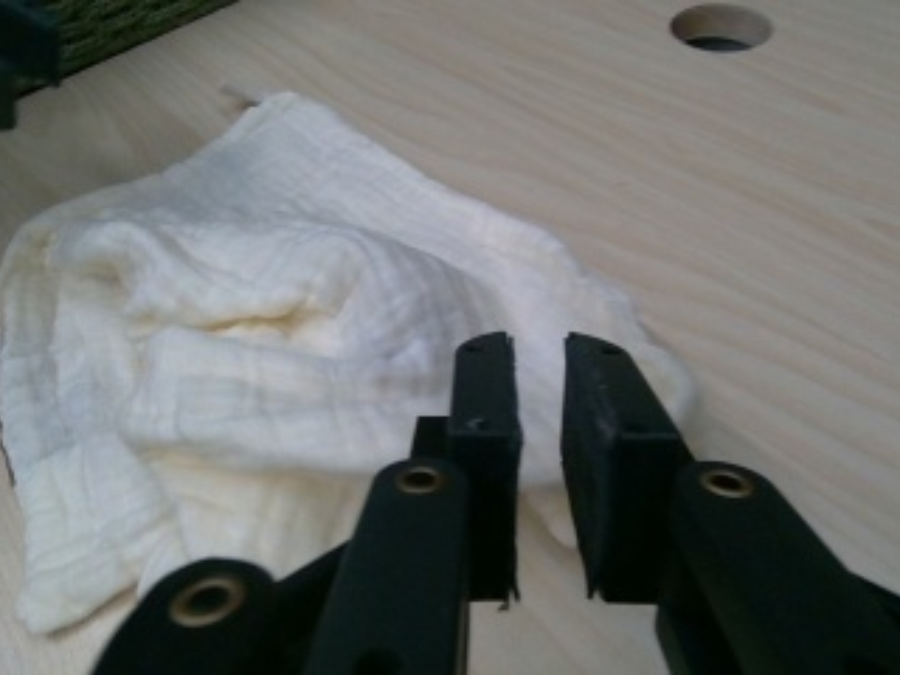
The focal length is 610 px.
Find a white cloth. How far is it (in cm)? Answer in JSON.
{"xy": [237, 305], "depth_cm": 18.1}
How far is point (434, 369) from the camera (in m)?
0.168
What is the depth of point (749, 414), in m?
0.178
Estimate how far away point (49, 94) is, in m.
0.335
